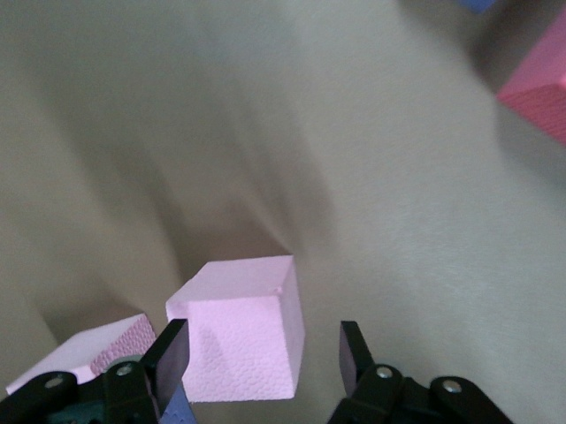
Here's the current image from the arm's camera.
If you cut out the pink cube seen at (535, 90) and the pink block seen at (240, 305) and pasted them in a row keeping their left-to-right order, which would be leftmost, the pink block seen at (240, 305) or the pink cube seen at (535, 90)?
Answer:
the pink block
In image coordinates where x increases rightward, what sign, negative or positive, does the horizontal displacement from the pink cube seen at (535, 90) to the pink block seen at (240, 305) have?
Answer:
negative
